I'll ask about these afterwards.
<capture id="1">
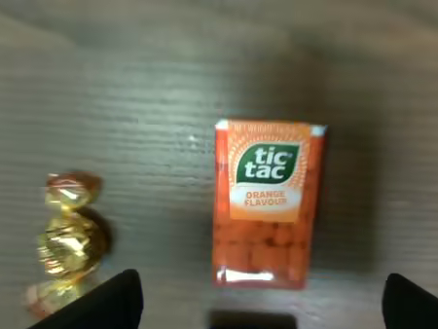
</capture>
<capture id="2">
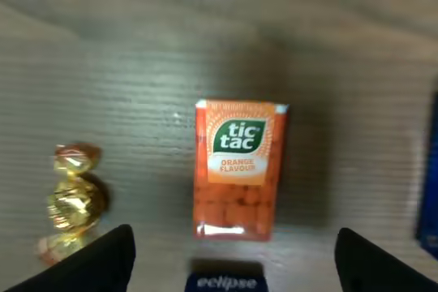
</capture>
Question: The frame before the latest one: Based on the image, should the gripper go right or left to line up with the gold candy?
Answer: Left.

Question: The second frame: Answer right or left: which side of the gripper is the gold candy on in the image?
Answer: Left.

